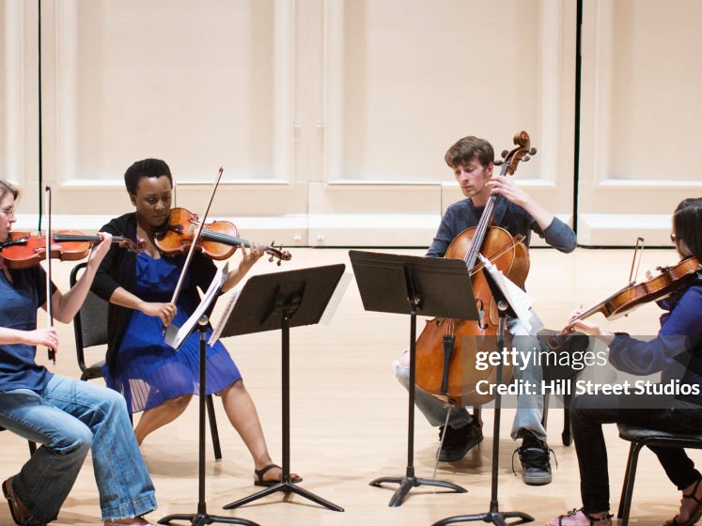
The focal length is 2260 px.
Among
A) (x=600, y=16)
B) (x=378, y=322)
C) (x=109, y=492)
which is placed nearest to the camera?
(x=109, y=492)

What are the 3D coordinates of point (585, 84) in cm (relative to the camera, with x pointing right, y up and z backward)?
(201, 154, -1937)

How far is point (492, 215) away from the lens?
8059 mm

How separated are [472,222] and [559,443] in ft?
3.12

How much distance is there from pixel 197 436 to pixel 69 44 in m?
10.7

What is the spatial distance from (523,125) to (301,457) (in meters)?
11.8

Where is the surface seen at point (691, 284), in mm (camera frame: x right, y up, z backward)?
(955, -59, -6333)

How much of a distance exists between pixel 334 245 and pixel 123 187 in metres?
1.84

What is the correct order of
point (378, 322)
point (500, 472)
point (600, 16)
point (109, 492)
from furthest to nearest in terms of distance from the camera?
point (600, 16) → point (378, 322) → point (500, 472) → point (109, 492)

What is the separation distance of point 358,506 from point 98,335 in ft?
6.45

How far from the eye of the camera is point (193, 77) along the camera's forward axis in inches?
762

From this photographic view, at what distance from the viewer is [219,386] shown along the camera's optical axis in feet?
25.3

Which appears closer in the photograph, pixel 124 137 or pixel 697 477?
pixel 697 477

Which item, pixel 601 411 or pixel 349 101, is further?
pixel 349 101

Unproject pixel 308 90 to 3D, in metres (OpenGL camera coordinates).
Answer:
(-0.36, 1.47, -19.27)

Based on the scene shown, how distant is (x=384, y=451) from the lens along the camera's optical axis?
838 cm

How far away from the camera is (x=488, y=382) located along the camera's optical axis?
7.59 metres

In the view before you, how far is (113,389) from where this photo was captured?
24.9 feet

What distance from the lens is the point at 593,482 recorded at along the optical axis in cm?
665

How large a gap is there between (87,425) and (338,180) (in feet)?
41.8

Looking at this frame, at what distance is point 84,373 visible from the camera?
848cm

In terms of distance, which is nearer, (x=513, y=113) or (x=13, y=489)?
(x=13, y=489)

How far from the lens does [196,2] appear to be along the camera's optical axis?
1919 centimetres
